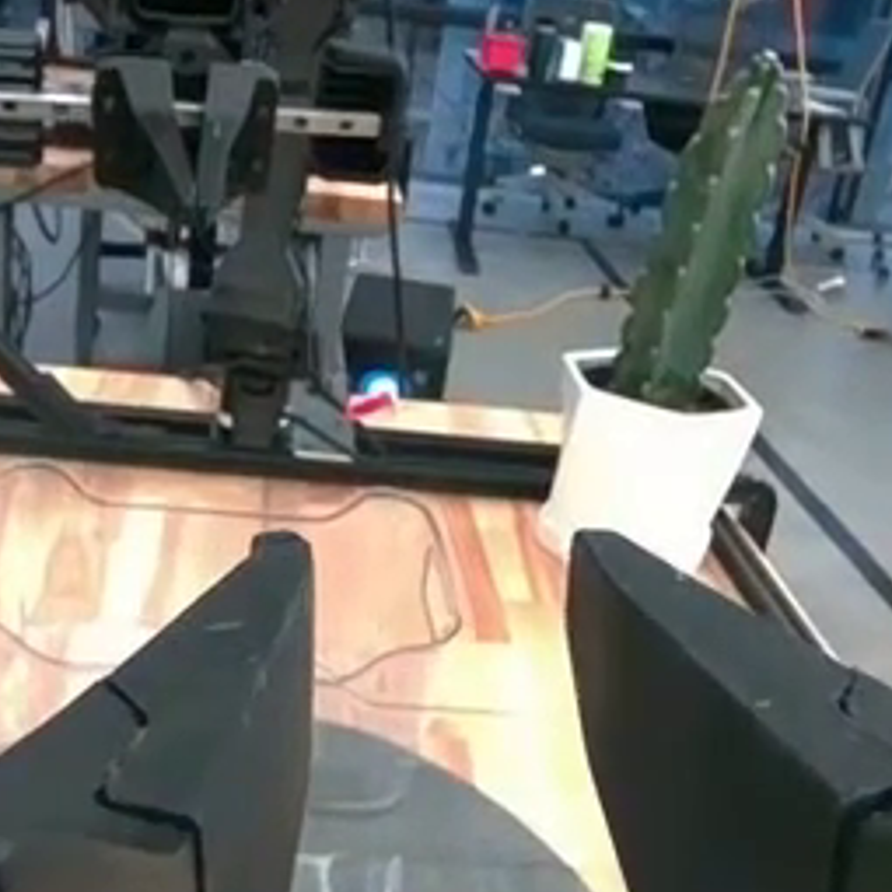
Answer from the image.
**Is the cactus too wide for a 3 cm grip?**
Yes

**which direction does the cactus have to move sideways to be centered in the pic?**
left

